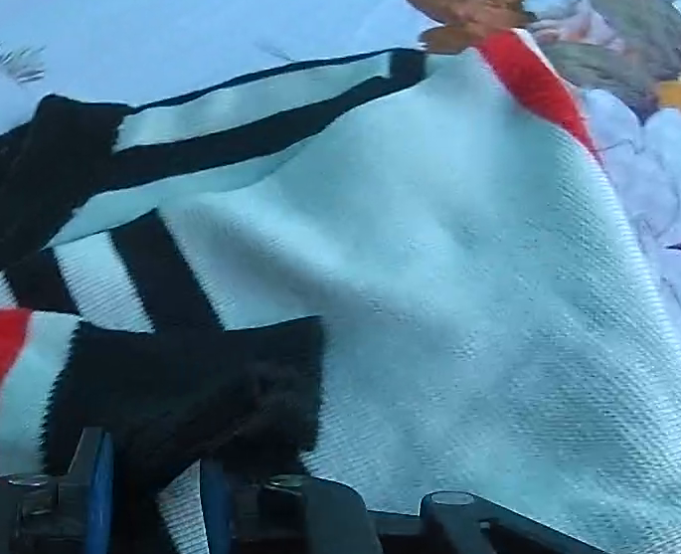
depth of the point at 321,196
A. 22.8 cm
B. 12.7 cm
A.
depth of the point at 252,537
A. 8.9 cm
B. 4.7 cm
A.
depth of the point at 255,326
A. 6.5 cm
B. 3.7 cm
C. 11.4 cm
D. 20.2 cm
D.
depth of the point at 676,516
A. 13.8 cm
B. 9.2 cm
A.
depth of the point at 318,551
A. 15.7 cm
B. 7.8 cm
B.
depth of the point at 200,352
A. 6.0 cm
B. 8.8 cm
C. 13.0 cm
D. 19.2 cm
D.
